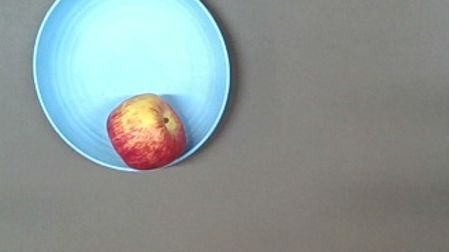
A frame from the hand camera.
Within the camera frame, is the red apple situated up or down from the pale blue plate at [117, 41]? Down.
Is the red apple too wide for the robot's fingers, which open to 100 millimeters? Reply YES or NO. NO.
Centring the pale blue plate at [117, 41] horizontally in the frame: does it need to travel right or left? Right.
